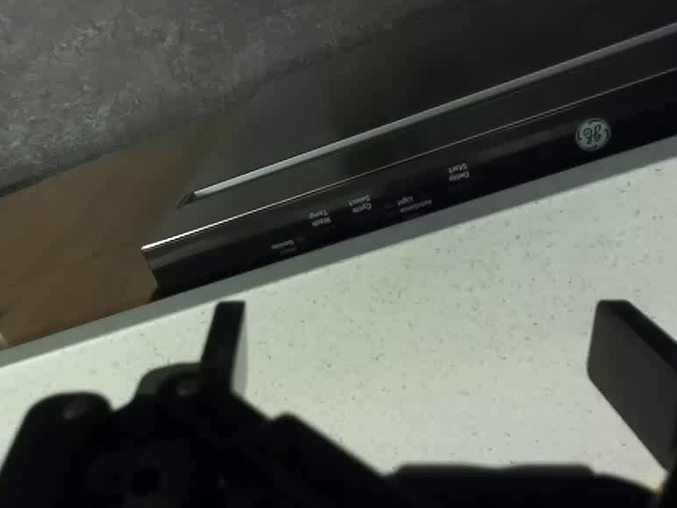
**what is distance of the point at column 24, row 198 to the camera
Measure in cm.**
115.7 centimetres

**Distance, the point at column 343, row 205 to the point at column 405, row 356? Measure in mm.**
113 millimetres

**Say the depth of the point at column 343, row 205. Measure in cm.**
45.5 centimetres

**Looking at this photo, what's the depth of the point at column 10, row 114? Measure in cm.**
126.6 centimetres

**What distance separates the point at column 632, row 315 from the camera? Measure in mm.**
150 millimetres

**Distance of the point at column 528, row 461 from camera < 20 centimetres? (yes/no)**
No

